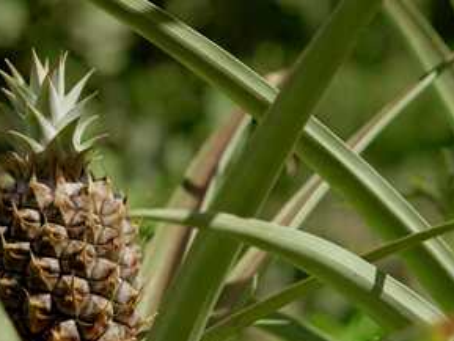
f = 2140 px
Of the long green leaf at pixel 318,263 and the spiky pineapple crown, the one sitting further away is the spiky pineapple crown.
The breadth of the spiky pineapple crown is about 0.06 meters.
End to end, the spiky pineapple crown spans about 0.09 meters.
